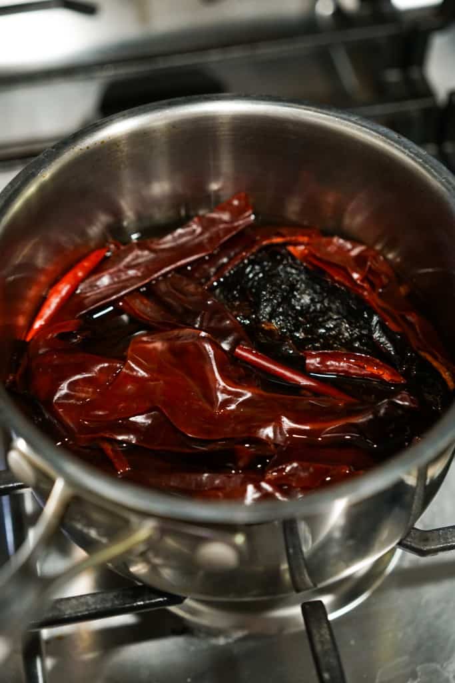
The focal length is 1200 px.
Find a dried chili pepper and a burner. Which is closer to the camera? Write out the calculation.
Dried chili pepper: at (162, 254), depth: about 54.2 cm
Burner: at (284, 607), depth: about 48.5 cm
Compare the depths: 48.5 < 54.2
Closer: burner
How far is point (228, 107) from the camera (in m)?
0.521
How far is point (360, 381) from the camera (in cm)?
50.4
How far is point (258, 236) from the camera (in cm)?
55.2
